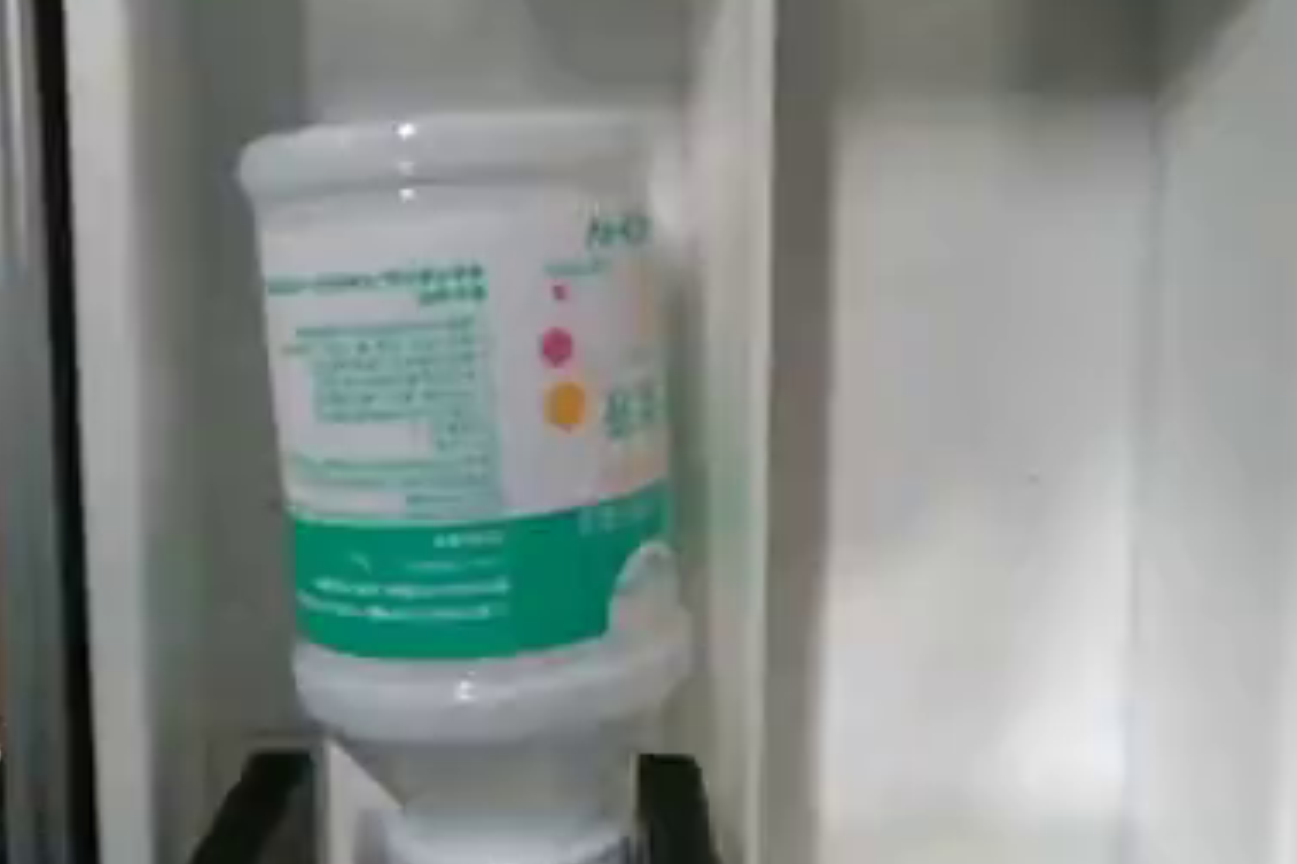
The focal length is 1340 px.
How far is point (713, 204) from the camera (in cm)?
15.4
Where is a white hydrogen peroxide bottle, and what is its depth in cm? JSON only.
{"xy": [462, 301], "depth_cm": 13.1}
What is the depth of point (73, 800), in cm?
13.7
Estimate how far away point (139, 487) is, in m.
0.135
